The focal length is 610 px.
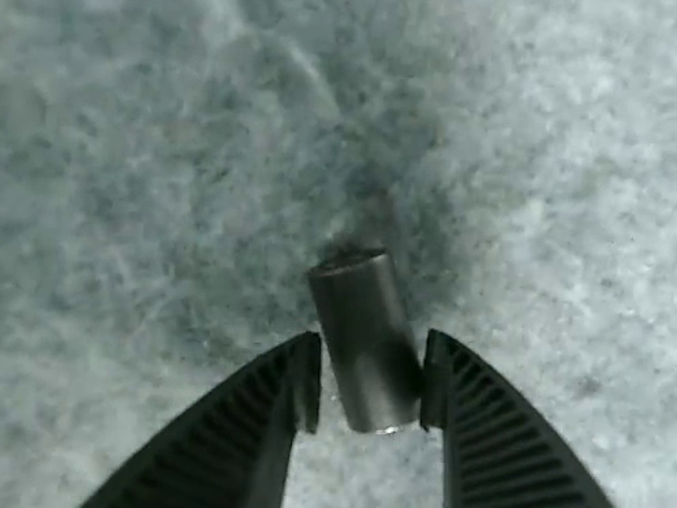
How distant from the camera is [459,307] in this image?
134 mm

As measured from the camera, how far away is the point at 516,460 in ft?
0.297

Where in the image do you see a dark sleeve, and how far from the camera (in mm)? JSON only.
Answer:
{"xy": [361, 332], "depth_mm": 111}

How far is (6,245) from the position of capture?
4.69 inches

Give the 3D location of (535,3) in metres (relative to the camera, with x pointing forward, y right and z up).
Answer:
(0.132, 0.043, 0.055)

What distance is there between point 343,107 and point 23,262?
2.70 inches

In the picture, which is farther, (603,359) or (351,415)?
(603,359)

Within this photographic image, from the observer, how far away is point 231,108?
0.404ft

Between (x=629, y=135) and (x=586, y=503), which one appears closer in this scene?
(x=586, y=503)

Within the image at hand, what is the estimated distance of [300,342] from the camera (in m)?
0.115

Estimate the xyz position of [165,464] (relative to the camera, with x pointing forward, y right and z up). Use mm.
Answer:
(87, -24, -29)

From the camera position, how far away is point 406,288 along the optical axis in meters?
0.132

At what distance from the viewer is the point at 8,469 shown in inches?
4.80

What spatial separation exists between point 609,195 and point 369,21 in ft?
0.218

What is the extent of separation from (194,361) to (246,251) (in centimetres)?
2.4

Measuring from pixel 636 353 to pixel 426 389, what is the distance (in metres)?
0.061

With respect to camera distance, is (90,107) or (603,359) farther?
(603,359)

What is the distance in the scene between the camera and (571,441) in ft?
0.463
